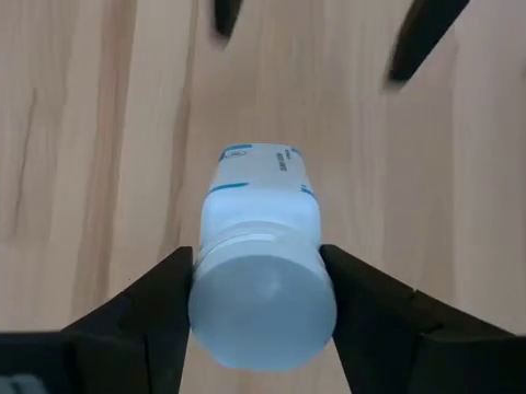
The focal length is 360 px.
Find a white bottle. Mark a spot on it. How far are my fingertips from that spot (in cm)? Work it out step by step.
Where the fingertips would meet: pixel (254, 259), depth ~ 10.9 cm
White bottle: pixel (263, 313), depth ~ 8.6 cm
Forward = object depth - fingertip depth = 8.6 - 10.9 = -2.3 cm
Right of the fingertips ~ 0.0 cm
Down from the fingertips ~ 0.9 cm
Straight-line distance = sqrt(forward**2 + right**2 + down**2) = sqrt((-2.3)**2 + 0.0**2 + 0.9**2) = 2.5 cm
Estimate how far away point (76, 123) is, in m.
0.261
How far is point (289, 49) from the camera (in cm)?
26.0
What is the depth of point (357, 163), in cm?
24.9
